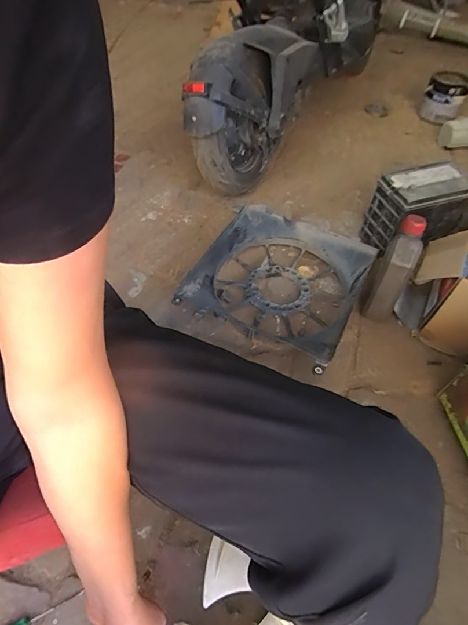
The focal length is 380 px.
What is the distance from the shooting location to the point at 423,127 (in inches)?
62.70

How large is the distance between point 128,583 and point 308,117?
1.70 meters

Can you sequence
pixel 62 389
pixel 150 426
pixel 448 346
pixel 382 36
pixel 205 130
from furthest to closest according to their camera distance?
1. pixel 382 36
2. pixel 205 130
3. pixel 448 346
4. pixel 150 426
5. pixel 62 389

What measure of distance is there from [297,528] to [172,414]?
12.6 cm

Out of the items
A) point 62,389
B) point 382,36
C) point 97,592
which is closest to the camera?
point 62,389

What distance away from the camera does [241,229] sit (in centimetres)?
100.2

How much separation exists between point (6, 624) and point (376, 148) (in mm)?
1704

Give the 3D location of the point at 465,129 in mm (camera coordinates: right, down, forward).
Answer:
(877, -691, 1425)

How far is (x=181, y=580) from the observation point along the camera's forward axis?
0.59 meters

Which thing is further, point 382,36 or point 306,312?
point 382,36

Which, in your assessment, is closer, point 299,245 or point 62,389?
point 62,389

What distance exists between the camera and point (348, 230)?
1138mm

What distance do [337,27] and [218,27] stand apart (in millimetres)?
1229

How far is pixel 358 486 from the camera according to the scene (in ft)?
0.75

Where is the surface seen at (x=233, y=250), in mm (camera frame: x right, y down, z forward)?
(-2, -169, 1020)

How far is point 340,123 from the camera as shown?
1523 mm

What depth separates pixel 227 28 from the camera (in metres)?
2.01

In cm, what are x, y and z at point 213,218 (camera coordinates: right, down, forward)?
(-6.2, -28.1, 113.1)

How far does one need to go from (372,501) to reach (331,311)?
0.73 metres

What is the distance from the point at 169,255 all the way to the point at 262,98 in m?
0.50

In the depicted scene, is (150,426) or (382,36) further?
(382,36)

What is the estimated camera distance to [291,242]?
1037 mm

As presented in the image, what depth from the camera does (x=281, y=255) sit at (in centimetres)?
106.9
